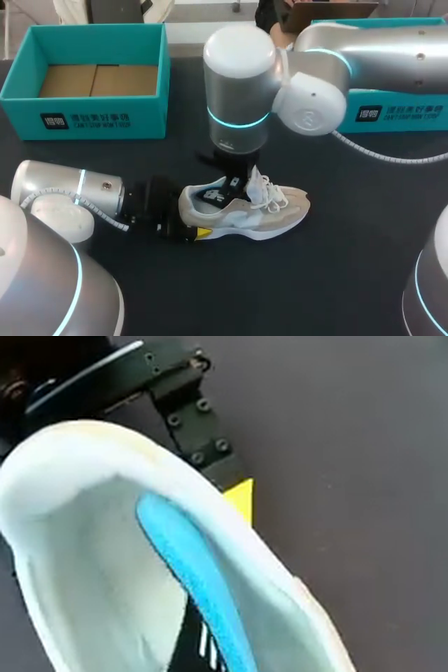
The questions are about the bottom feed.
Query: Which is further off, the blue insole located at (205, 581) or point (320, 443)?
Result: point (320, 443)
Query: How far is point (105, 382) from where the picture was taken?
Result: Approximately 13.9 centimeters.
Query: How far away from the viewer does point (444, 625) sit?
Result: 17.8 centimeters or so.
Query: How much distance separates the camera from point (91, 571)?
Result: Roughly 11.5 centimeters from the viewpoint.
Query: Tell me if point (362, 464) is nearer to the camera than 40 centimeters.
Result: yes
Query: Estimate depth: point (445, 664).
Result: About 17.1 centimeters from the camera.
